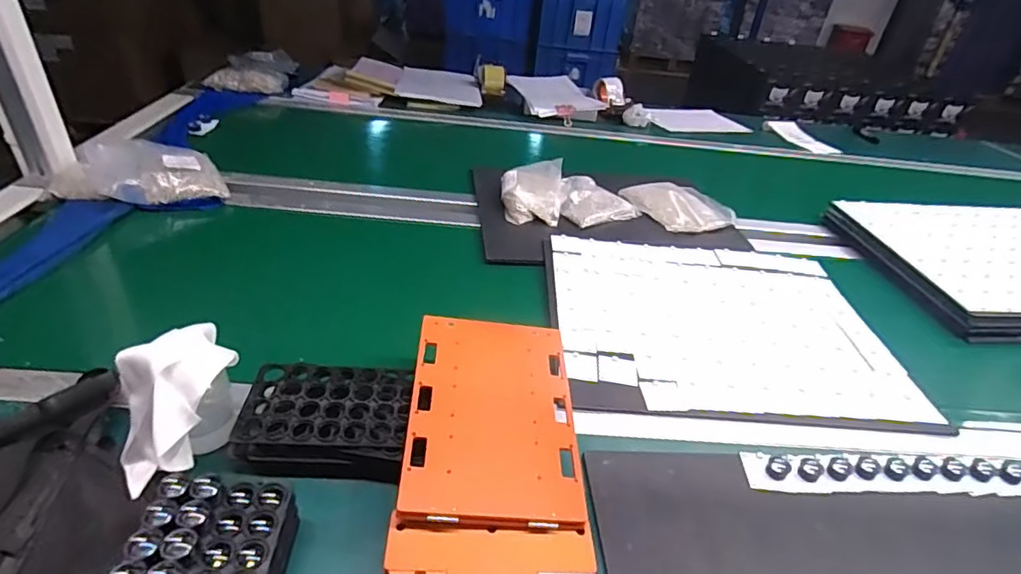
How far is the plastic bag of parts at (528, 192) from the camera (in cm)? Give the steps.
Edges: (552, 159), (552, 226)
True size ~ 12.5 cm
Size in the image = 226 - 159 = 67 px
Focal length ~ 540 px
Depth = focal length * true size / size in the image = 540 * 12.5 / 67 = 100.7 cm
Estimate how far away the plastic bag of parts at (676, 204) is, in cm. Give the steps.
Edges: (618, 194), (736, 223)
True size ~ 23.2 cm
Size in the image = sqrt((736 - 618)**2 + (223 - 194)**2) = 122 px
Depth = focal length * true size / size in the image = 540 * 23.2 / 122 = 102.7 cm
